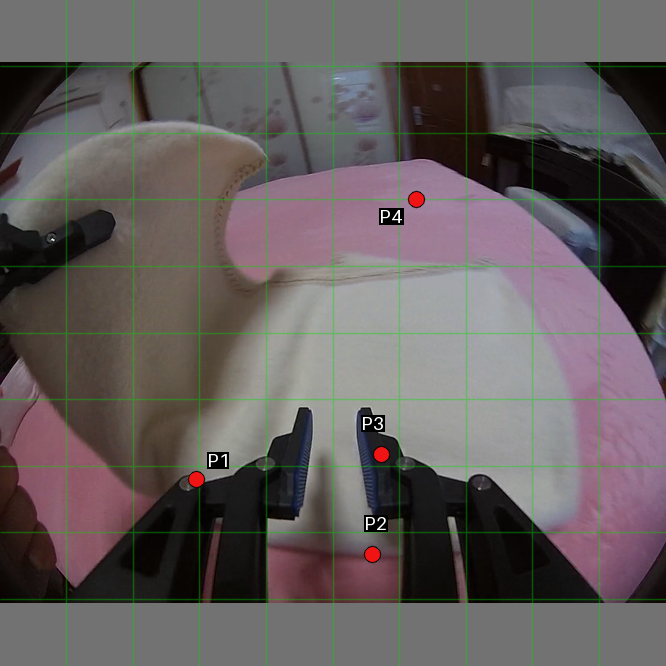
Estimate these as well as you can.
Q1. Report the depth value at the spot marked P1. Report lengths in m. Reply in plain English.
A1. In camera coordinates, the spot marked P1 has a depth of 0.065 meters.

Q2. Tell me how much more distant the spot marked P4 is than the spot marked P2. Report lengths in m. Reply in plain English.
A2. The depth of the spot marked P4 exceeds that of the spot marked P2 by 0.380 meters.

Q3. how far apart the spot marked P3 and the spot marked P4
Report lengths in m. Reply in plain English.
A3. Straight-line distance, the spot marked P3 to the spot marked P4: 0.579 meters.

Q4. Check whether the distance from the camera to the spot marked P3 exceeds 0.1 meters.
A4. no

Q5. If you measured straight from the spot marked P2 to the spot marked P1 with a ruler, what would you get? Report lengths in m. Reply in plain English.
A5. A string stretched from the spot marked P2 to the spot marked P1 would measure 0.110 meters.

